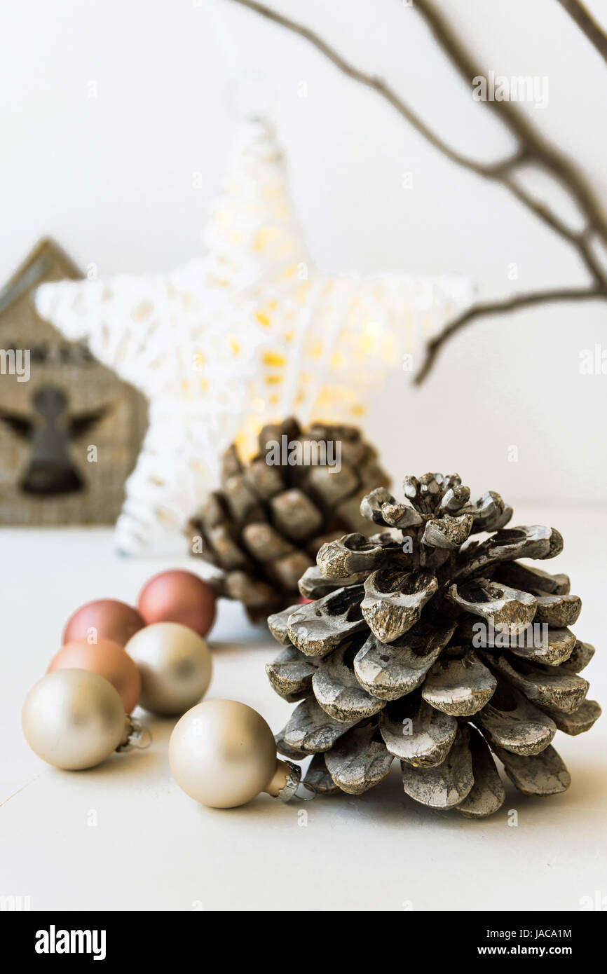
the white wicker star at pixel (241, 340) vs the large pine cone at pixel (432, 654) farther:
white wicker star
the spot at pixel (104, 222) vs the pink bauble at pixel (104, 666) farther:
spot at pixel (104, 222)
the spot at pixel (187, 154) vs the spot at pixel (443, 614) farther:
spot at pixel (187, 154)
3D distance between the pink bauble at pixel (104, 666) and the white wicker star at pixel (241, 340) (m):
0.313
